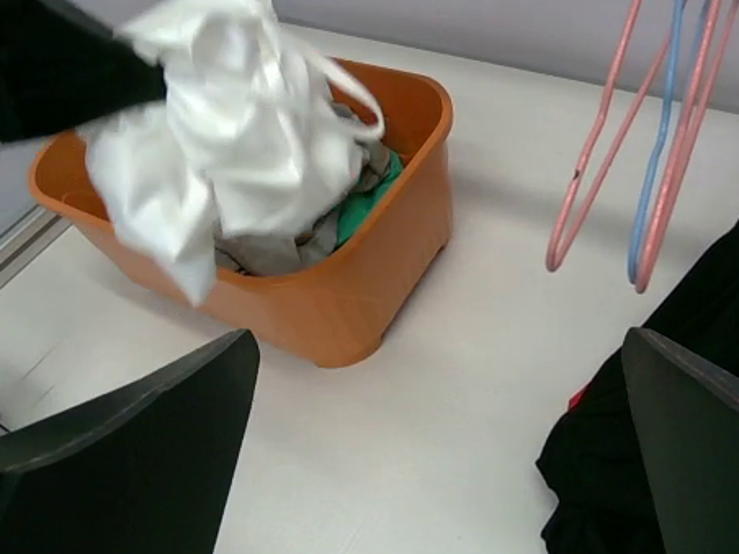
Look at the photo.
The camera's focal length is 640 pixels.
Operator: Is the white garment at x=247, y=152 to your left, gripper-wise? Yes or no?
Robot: yes
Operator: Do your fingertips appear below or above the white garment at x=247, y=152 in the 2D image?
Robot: below
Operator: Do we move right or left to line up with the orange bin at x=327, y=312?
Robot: left
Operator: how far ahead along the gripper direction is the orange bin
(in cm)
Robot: around 22.6 centimetres
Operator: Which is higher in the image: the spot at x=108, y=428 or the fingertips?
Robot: the fingertips
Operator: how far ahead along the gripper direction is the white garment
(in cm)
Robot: around 16.0 centimetres
